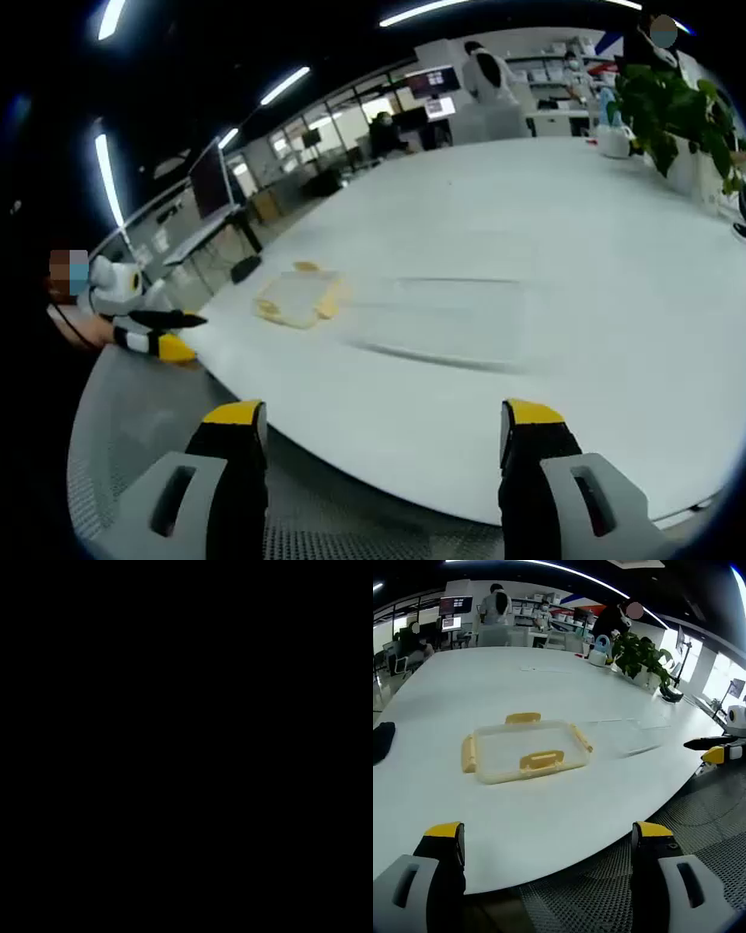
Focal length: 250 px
(1) Depth to the lid at x=443, y=315, please. I need it in metres.
Solution: Estimated at 0.248 metres.
(2) Range to the container at x=298, y=296 (metres)?
Solution: It's roughly 0.391 metres from the lens.
(3) From this vantage point, how far off is the spot at pixel x=557, y=99 (metres)?
Solution: About 2.900 metres from the camera.
(4) Q: distance between the lid at x=443, y=315 and the container at x=298, y=296 (metres)?
Solution: Looks like 0.237 metres.
(5) So how far away from us is the spot at pixel x=223, y=259 in this picture (metres)?
Solution: Somewhere near 0.975 metres.
(6) Is the camera closer to the spot at pixel x=557, y=420 than to the spot at pixel x=572, y=270?
Solution: Yes
(7) If I'm looking through this camera, how far away is the spot at pixel x=446, y=438 (metres)?
Solution: It's 0.150 metres away.
(8) From the camera's point of view, is the spot at pixel x=221, y=205 or the spot at pixel x=361, y=166 farther away?
Solution: The spot at pixel x=361, y=166 is the farther one.
